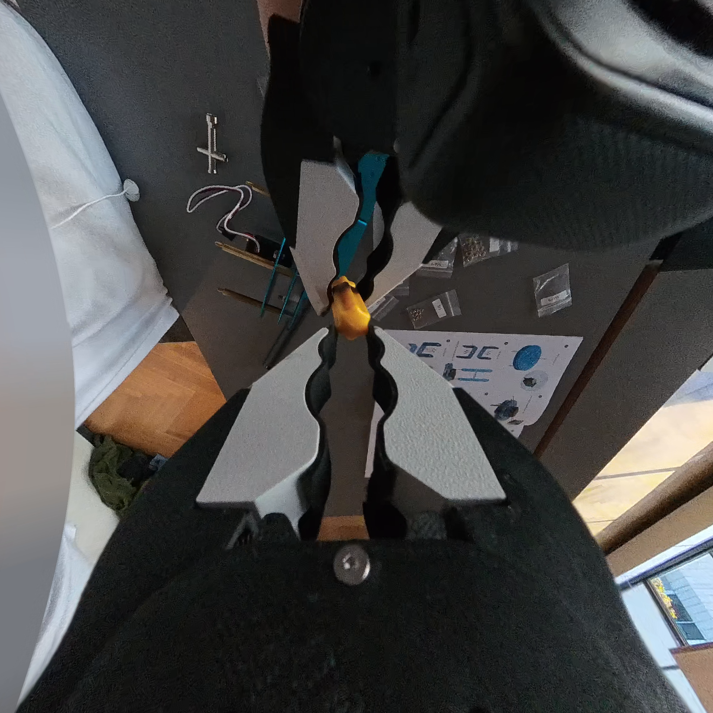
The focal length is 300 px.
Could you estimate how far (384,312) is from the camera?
398 millimetres

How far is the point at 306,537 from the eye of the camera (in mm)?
355

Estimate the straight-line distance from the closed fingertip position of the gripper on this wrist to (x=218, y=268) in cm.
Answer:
27.5

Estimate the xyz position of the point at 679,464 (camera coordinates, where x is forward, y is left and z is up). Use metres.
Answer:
(2.745, -2.963, -0.990)

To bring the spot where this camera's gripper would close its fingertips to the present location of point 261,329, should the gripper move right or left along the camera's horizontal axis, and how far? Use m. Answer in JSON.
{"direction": "left", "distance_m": 0.130}

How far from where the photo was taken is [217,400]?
214.9 cm

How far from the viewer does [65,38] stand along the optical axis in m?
0.23

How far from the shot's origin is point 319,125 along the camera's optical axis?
3.87 inches

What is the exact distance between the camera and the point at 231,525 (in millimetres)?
60

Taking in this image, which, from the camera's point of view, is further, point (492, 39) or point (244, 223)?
point (244, 223)

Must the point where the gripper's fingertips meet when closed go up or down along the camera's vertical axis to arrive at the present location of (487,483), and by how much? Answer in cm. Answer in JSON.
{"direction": "down", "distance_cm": 4.2}

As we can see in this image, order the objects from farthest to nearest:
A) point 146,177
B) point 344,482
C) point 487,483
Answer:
point 344,482 > point 146,177 > point 487,483

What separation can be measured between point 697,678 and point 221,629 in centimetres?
589.6

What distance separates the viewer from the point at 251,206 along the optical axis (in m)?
0.31

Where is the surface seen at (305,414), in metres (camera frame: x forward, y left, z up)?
(0.085, 0.014, -0.016)

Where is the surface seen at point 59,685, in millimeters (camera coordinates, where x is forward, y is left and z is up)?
(41, 41, -45)

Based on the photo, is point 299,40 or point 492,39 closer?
point 492,39

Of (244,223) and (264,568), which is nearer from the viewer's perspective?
(264,568)

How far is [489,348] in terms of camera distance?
17.26 inches

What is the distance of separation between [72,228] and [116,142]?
0.329ft

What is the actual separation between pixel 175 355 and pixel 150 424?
0.86 metres

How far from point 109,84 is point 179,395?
2.19m

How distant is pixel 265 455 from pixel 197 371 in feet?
7.05

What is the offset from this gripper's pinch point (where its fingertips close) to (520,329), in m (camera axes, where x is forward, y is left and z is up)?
(0.264, -0.230, 0.024)

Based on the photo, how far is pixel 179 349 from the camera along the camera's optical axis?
183.7cm

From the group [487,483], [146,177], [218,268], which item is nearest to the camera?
[487,483]

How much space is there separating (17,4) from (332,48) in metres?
0.34
